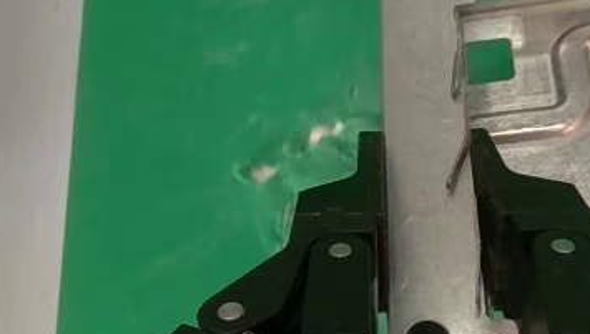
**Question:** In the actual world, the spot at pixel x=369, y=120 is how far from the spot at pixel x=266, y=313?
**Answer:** 11.5 cm

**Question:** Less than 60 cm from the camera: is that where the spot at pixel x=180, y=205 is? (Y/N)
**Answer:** Y

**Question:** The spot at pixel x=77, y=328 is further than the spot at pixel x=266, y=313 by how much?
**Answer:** 13.7 cm

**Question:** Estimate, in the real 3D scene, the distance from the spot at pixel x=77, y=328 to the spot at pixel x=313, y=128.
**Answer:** 10.3 cm

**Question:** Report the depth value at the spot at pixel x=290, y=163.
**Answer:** 22.6 cm

